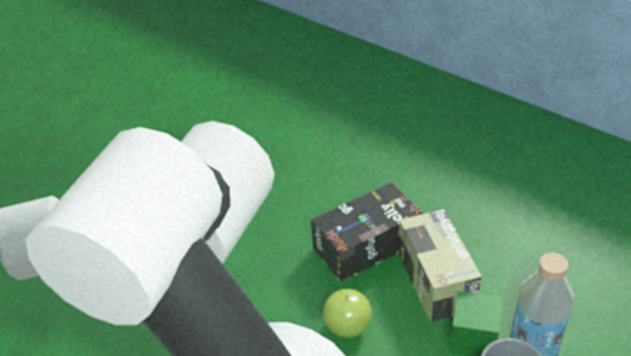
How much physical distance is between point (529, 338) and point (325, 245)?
309 mm

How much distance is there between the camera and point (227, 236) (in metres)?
0.787

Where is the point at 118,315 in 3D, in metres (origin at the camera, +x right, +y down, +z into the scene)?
(-0.156, 0.109, 0.628)

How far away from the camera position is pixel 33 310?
1.104 metres

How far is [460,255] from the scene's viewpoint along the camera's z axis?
104.4 cm

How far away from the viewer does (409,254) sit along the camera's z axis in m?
1.087

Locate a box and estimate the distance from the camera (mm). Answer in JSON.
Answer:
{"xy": [361, 230], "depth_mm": 1099}

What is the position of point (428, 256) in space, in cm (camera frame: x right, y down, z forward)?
(14.8, 10.4, 104.5)

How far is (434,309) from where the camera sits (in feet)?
3.398

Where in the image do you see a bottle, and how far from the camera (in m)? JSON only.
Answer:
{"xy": [544, 309], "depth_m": 0.901}

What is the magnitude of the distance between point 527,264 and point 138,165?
0.676m

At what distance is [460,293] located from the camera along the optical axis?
3.335ft

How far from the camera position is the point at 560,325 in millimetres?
920

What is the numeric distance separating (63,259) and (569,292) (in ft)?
1.881

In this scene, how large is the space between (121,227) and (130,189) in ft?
0.115

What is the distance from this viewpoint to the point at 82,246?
58.0cm
